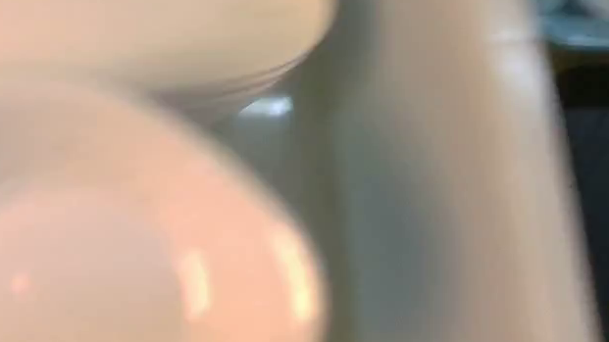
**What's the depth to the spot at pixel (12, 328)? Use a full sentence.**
The image puts the spot at pixel (12, 328) at a depth of 28 cm.

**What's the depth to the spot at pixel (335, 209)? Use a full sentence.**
The image puts the spot at pixel (335, 209) at a depth of 43 cm.

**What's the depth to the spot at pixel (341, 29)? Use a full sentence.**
The image puts the spot at pixel (341, 29) at a depth of 44 cm.

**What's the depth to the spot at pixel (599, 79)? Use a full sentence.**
The image puts the spot at pixel (599, 79) at a depth of 48 cm.

